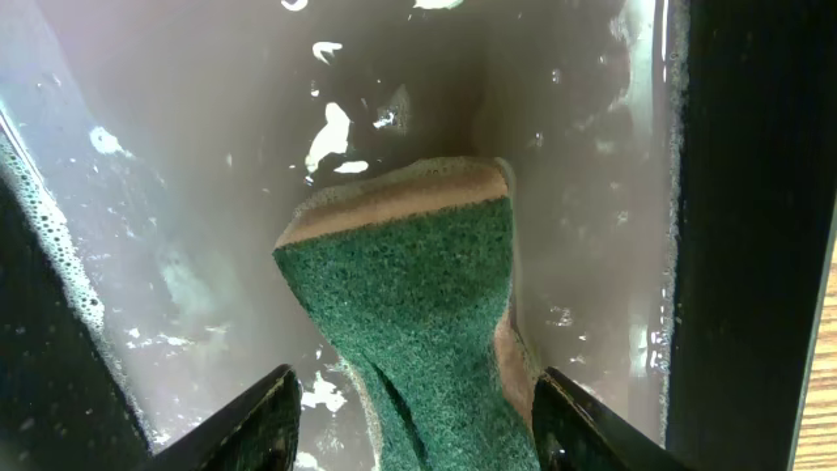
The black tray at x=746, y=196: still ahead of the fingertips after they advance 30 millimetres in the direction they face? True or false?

false

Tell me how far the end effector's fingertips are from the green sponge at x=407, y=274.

Around 28 millimetres to the green sponge at x=407, y=274.

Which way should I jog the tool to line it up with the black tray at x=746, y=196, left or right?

Right!

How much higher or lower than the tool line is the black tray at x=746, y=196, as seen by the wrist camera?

Go 40 millimetres up.

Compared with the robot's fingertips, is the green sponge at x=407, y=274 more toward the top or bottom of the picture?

The green sponge at x=407, y=274 is closer to the top edge than the robot's fingertips.

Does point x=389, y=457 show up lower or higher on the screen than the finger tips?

In the picture, point x=389, y=457 appears lower than the finger tips.

